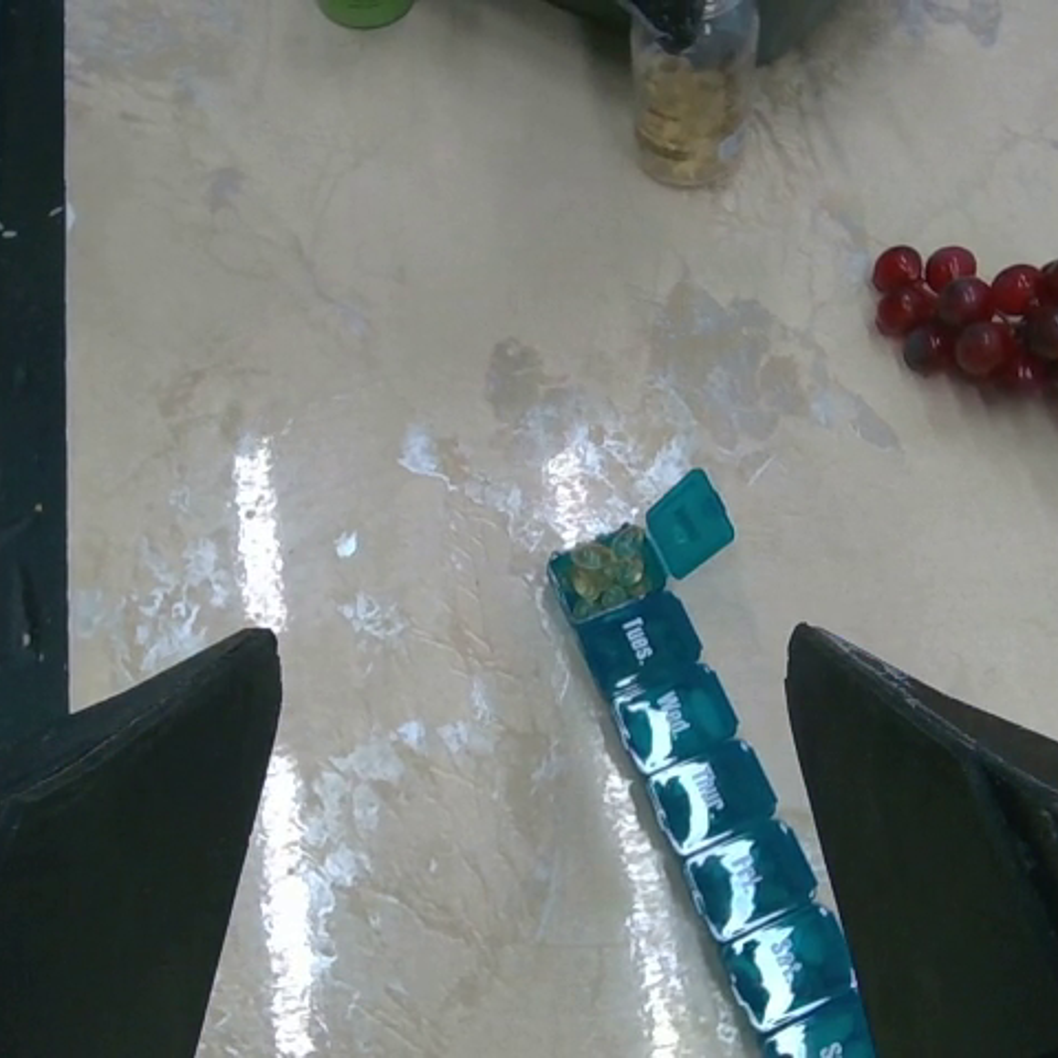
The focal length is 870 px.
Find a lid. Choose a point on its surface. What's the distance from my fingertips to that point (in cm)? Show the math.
Where the fingertips would meet: pixel (531, 647), depth ≈ 14.9 cm
Lid: pixel (691, 527), depth ≈ 30.2 cm
Forward = object depth − fingertip depth = 30.2 − 14.9 = 15.3 cm
Right of the fingertips ≈ 5.4 cm
Down from the fingertips ≈ -2.3 cm
Total distance = √(forward² + right² + down²) = √(15.3² + 5.4² + (-2.3)²) = 16.4 cm
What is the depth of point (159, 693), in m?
0.109
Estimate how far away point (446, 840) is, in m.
0.306
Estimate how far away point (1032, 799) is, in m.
0.078
